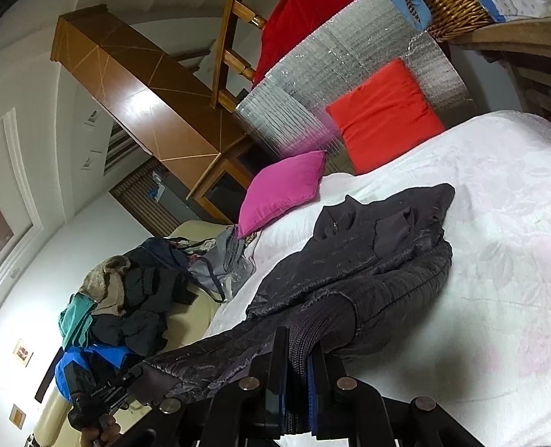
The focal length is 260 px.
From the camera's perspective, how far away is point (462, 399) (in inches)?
6.34

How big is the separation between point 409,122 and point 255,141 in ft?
2.505

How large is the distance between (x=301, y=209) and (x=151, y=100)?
97.8 centimetres

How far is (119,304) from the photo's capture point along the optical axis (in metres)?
0.787

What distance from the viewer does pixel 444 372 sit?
20.1 centimetres

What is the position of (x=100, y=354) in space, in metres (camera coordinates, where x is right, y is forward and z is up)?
(-0.631, 0.661, -0.428)

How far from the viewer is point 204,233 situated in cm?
128.6

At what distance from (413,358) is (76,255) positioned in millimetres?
4528

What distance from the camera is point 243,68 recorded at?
1.084m

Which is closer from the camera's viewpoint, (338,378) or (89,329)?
(338,378)

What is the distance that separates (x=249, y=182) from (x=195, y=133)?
0.358 metres

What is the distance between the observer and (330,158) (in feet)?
3.823

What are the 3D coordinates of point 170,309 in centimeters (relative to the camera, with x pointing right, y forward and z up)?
(-39.3, 85.3, -30.3)

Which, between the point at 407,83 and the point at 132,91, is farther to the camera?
the point at 132,91

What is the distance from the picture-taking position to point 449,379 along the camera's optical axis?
19.1cm

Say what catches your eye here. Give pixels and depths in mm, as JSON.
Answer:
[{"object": "cream sofa", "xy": [193, 308], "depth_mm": 932}]

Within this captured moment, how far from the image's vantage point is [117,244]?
147.68 inches

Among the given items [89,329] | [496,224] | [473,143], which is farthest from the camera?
[89,329]
